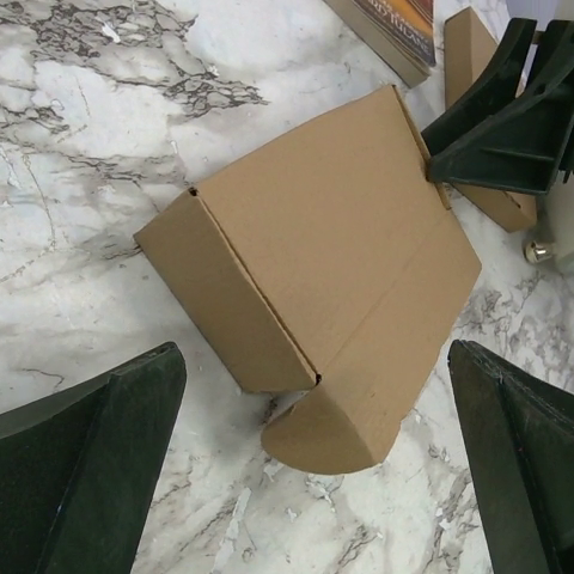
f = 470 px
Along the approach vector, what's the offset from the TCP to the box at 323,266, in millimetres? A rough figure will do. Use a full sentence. Projected onto the approach axis, the distance from the fingertips to the box at 323,266 comes to 64 millimeters.
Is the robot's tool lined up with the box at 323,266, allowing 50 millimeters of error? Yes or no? Yes
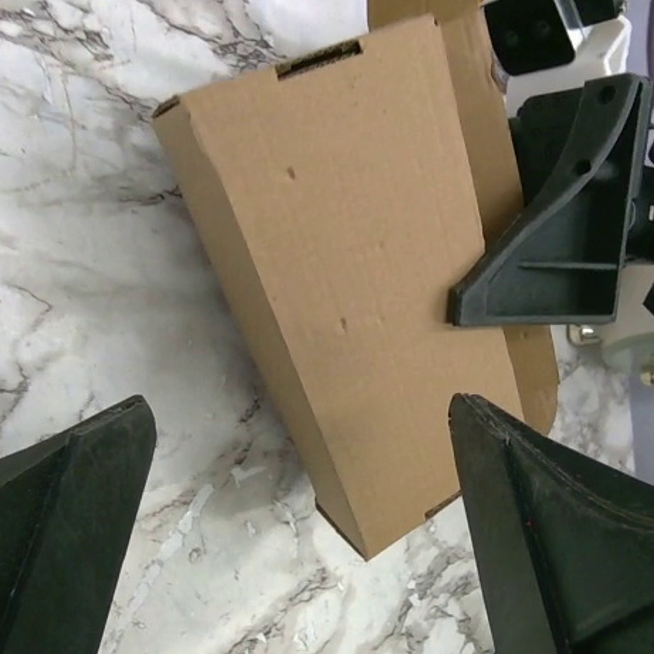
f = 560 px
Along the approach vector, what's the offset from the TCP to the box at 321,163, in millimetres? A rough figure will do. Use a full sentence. Projected onto the approach axis, the distance from the fingertips to the box at 321,163 comes to 73 millimeters.
